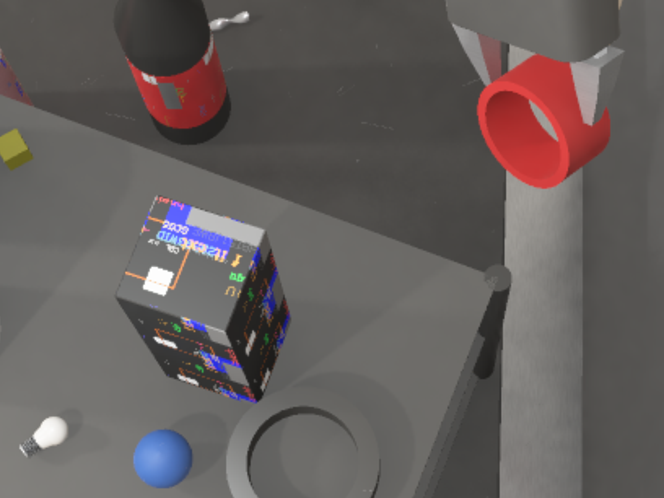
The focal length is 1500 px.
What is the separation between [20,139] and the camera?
1.10 metres

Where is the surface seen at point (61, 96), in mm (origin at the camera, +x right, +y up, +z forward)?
(-257, 144, 1426)

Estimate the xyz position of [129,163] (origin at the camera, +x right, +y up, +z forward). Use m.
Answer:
(-0.150, 0.063, 1.112)

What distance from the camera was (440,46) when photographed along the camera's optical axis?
1.42 metres

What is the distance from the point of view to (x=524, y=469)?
1986 millimetres

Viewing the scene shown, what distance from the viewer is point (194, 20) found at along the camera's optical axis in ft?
4.01

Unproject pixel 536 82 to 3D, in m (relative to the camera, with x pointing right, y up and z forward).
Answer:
(0.150, 0.123, 1.097)

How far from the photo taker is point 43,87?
56.31 inches

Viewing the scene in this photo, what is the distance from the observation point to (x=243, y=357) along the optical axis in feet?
3.07

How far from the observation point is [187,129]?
53.86 inches

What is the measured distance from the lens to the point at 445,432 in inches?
45.97

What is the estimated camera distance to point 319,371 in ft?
3.46
